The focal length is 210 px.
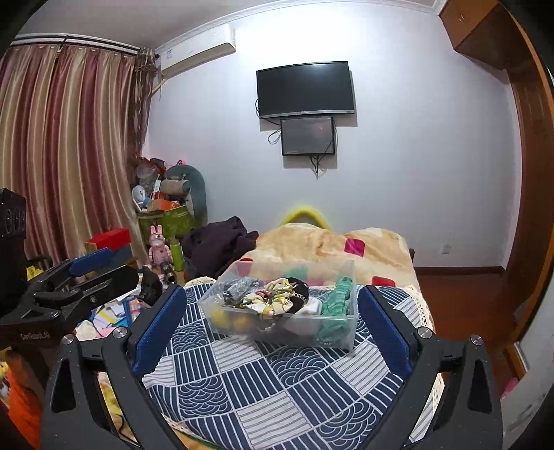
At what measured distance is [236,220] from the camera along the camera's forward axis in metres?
1.062

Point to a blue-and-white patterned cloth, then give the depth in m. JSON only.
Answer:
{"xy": [277, 387], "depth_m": 0.234}

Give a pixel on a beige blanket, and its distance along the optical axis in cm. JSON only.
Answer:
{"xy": [312, 242], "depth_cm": 89.3}

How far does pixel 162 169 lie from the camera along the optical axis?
1.888m

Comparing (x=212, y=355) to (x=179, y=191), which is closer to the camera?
(x=212, y=355)

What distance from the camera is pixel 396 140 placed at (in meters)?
1.310

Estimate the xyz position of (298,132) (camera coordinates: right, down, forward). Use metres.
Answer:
(0.200, -0.721, 1.460)

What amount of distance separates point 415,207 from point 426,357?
175.3cm

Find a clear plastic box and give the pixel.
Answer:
(221, 293)

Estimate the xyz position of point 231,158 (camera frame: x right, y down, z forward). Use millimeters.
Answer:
(-343, -623, 1762)

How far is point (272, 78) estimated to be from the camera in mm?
1375

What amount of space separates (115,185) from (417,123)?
256.3 cm

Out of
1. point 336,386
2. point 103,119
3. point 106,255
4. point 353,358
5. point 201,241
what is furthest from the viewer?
point 103,119

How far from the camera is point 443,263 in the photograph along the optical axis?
143.7cm

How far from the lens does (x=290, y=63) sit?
4.429ft

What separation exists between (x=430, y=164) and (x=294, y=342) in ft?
5.524

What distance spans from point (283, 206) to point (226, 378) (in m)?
1.568

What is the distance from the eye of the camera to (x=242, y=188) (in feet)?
5.966

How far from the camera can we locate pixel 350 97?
1.265 metres

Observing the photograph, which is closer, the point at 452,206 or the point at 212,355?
the point at 212,355
